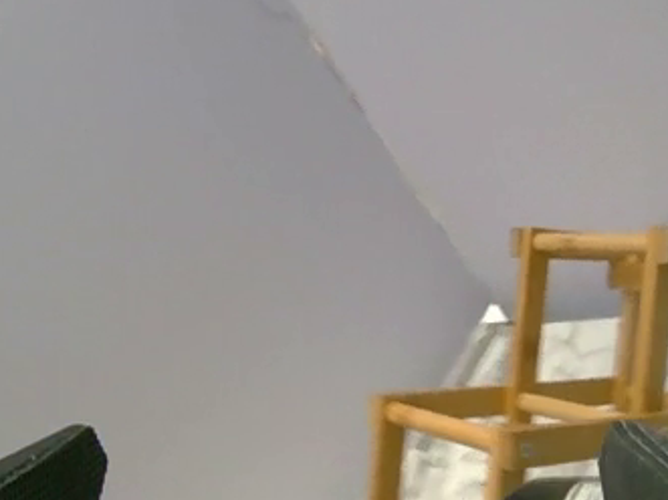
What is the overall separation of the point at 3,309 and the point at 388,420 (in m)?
0.323

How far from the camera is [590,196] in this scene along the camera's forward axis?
32.17 inches

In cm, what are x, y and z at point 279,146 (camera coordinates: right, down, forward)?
(-5.0, -9.7, 84.6)

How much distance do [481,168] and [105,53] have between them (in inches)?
14.42

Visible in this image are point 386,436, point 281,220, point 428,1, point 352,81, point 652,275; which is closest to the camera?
point 652,275

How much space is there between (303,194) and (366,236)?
0.291ft

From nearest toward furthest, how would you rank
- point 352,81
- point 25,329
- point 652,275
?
point 652,275, point 25,329, point 352,81

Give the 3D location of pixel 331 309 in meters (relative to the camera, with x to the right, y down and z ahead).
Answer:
(-0.001, 0.060, 0.865)

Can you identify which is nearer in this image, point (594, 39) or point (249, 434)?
point (594, 39)

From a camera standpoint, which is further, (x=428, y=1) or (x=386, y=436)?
(x=428, y=1)

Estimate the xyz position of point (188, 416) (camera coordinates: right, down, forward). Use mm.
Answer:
(-124, 143, 749)

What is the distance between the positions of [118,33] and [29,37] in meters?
0.076

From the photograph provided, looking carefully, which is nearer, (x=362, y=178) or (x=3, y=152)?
(x=3, y=152)

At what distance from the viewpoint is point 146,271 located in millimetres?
738

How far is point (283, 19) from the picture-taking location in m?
0.865

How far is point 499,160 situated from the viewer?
2.795ft

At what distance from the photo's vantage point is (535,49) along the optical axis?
2.445ft

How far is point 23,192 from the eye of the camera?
26.69 inches

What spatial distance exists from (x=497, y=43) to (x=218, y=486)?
456 mm

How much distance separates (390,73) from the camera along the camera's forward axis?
858 mm

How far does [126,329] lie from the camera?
71.9cm

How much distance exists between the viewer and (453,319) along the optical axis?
3.219 ft

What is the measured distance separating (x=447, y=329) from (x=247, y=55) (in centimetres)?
36.6
